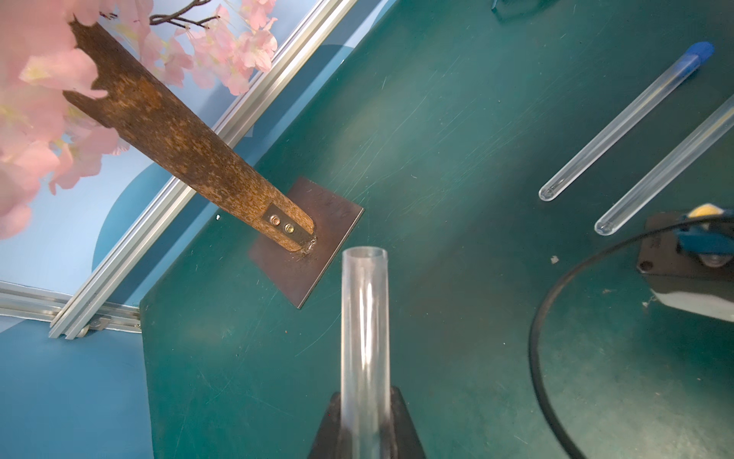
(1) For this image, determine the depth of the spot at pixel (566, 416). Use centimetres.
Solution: 17.5 cm from the camera.
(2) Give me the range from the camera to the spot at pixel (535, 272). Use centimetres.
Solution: Looks like 21.2 cm.
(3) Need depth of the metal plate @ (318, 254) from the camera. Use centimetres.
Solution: Around 31.7 cm.
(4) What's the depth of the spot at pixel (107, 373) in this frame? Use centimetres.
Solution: About 38.2 cm from the camera.
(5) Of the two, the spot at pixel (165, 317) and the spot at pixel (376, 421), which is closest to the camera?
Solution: The nearer one is the spot at pixel (376, 421).
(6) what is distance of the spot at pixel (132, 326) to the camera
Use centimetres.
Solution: It's 45.5 cm away.
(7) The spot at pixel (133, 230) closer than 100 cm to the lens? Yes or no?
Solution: yes
